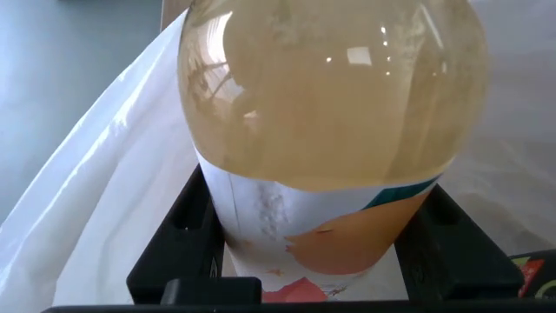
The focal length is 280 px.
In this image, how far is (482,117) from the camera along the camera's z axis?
0.18m

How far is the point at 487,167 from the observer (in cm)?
17.2

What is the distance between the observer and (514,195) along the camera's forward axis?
6.69 inches

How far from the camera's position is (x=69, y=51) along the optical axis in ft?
3.60
